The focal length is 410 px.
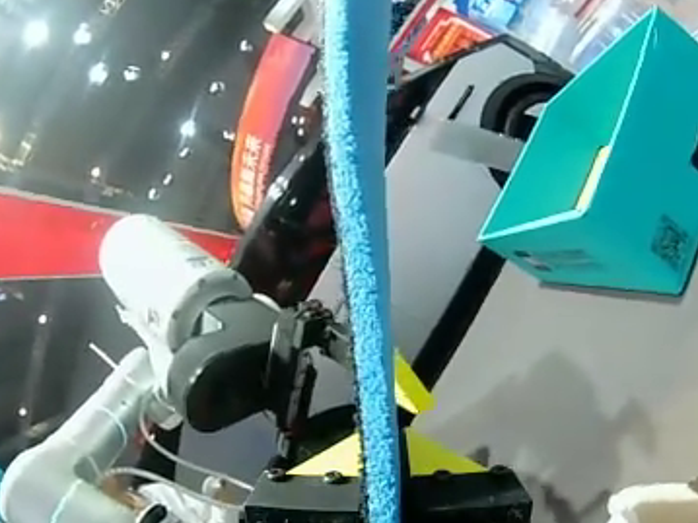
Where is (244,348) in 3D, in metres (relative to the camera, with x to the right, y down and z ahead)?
(-0.070, 0.057, 0.264)

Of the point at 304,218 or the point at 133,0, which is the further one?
the point at 133,0

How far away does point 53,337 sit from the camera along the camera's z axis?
512.0cm

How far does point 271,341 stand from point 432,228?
245.2 cm

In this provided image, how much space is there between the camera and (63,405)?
5.20m

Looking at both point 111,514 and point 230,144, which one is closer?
point 111,514

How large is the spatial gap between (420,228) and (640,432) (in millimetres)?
2412

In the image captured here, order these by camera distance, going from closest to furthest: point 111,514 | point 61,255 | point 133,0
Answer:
point 111,514 → point 133,0 → point 61,255

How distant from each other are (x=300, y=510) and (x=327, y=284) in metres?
2.59

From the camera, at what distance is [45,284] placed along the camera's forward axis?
16.337 feet

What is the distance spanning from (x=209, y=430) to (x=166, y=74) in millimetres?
6159

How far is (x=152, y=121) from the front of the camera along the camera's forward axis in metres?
5.31

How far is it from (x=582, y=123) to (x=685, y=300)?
45.3cm

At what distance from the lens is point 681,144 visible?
0.30 metres

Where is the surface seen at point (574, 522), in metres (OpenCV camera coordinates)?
(0.197, 0.232, 0.273)

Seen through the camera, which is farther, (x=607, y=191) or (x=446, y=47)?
(x=446, y=47)

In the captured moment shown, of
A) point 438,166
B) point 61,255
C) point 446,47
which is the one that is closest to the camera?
point 438,166

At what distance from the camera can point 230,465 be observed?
2608 mm

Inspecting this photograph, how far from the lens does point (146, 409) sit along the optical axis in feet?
1.84

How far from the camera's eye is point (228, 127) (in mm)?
5905

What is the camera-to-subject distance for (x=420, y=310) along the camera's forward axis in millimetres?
2660

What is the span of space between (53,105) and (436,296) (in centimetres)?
517.9

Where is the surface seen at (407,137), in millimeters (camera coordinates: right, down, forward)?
(372, -823, 2617)
